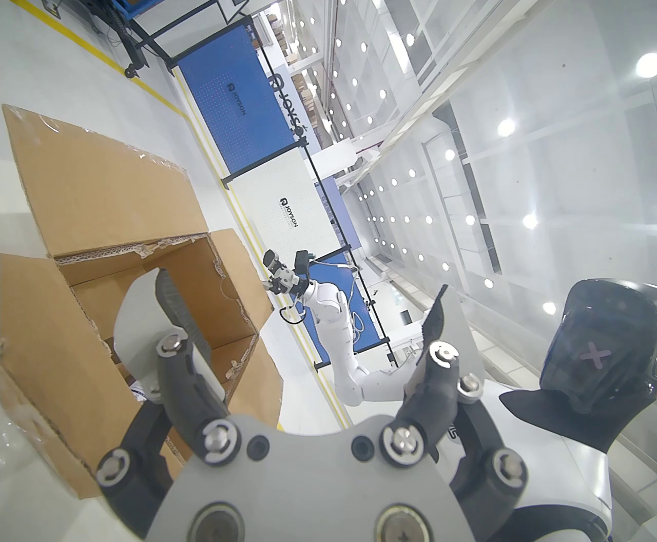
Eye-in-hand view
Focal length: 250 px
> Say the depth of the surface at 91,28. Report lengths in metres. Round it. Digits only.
1.6
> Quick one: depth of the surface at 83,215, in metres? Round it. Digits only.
0.2
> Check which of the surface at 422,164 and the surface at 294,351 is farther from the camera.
surface at 422,164
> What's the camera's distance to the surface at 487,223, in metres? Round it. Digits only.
4.8
